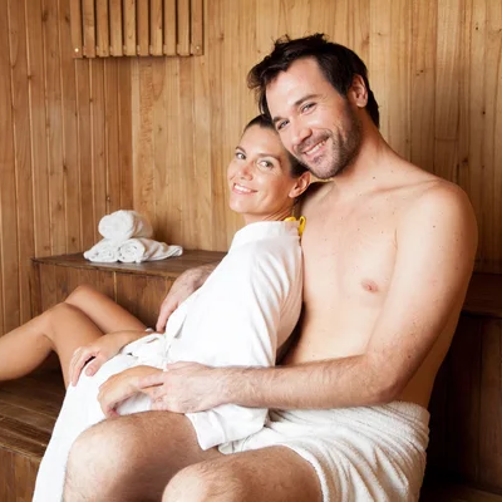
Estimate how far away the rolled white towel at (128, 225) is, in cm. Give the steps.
Edge pixels: (98, 231), (151, 226)
Physical span ~ 21.5 cm
Apparent span = sqrt((151 - 98)**2 + (231 - 226)**2) = 53 px
Focal length ~ 720 px
Distance from the camera = focal length * physical span / apparent span = 720 * 21.5 / 53 = 292.1 cm
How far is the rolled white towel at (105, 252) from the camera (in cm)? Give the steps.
Edge pixels: (82, 254), (118, 253)
Physical span ~ 14.2 cm
Apparent span = sqrt((118 - 82)**2 + (254 - 253)**2) = 36 px
Distance from the camera = focal length * physical span / apparent span = 720 * 14.2 / 36 = 284.0 cm
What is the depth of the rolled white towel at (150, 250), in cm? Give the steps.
Edge pixels: (118, 250), (183, 250)
Physical span ~ 25.1 cm
Apparent span = 183 - 118 = 65 px
Distance from the camera = focal length * physical span / apparent span = 720 * 25.1 / 65 = 278.0 cm
